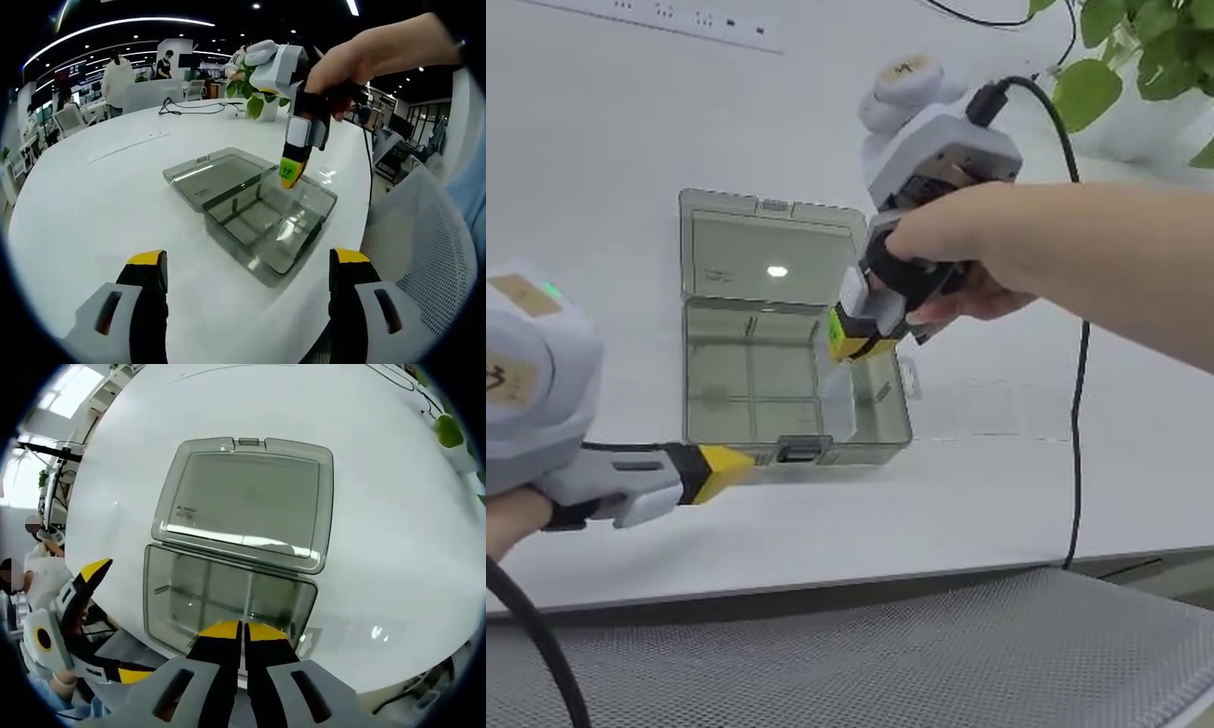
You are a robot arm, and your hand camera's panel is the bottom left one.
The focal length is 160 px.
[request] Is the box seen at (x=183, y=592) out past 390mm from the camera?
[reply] no
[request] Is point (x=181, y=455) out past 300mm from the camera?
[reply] no
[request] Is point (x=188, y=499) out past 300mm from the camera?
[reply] no
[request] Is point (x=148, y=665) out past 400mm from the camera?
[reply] no
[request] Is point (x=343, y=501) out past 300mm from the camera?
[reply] no
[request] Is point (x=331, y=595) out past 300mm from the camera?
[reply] no
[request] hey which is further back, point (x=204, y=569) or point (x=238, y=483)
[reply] point (x=204, y=569)
